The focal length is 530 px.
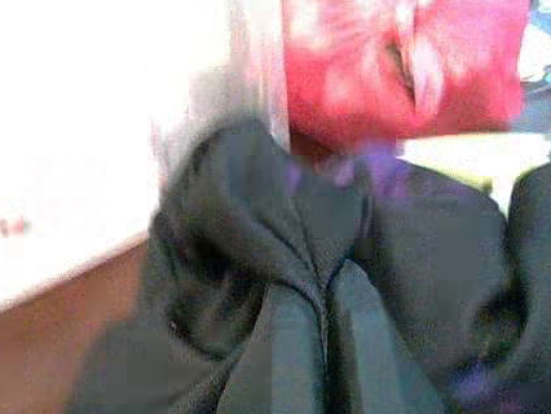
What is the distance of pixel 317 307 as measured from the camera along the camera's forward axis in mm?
83

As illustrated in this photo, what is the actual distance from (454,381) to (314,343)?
0.041 meters

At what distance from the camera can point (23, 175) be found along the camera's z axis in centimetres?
27.9

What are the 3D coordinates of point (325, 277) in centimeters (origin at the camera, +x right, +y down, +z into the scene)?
(0.9, 1.2, 9.1)

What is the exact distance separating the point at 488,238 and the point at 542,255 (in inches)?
0.49

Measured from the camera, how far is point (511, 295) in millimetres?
111

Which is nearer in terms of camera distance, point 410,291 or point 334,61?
point 410,291

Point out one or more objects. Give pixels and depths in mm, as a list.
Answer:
- red bag [401,51]: 341 mm

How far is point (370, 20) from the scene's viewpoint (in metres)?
0.347

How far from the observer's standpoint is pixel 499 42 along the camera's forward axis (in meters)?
0.347

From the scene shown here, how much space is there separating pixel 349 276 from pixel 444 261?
36 mm

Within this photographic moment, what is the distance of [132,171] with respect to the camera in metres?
0.302

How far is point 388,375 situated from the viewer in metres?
0.065

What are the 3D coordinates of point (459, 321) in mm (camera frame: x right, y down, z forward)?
(36, 22, 102)

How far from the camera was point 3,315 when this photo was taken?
0.300 m

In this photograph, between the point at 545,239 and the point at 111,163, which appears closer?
the point at 545,239

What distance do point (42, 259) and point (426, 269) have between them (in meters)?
0.253
